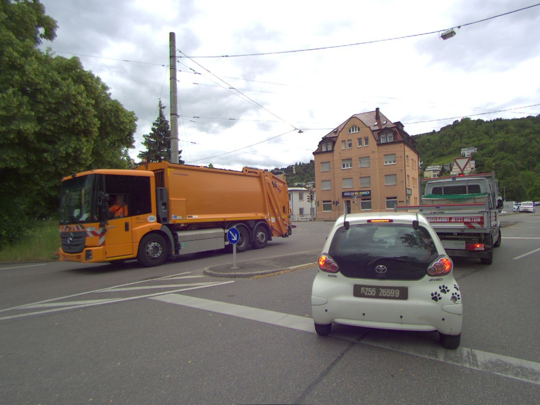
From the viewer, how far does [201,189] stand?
11885 mm

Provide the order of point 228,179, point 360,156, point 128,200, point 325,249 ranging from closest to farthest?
point 325,249, point 128,200, point 228,179, point 360,156

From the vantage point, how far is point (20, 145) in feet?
46.2

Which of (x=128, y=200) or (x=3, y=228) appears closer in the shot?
(x=128, y=200)

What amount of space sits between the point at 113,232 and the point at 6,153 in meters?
7.65

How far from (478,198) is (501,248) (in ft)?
7.42

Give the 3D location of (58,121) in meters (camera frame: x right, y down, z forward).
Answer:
(-9.11, -3.35, 14.48)

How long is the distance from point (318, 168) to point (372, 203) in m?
11.4

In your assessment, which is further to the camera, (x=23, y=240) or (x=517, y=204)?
(x=517, y=204)

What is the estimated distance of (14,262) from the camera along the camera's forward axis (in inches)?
497

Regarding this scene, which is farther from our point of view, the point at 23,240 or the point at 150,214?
the point at 23,240

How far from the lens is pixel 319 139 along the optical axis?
2341 inches

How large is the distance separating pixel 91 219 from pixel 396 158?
1973 inches

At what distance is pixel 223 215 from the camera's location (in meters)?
12.7

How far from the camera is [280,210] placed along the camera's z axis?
15.7 m

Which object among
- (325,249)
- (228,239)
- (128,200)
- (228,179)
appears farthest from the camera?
(228,179)

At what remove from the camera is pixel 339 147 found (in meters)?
57.2

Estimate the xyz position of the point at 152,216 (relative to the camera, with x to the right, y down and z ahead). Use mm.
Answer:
(-3633, 415, 10327)

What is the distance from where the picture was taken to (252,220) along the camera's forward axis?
13975 mm

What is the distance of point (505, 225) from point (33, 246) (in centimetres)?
2368

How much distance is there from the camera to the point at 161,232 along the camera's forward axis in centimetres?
1056

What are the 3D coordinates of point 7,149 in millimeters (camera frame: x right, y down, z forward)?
(-10402, -2007, 13356)

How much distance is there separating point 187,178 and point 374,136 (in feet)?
158
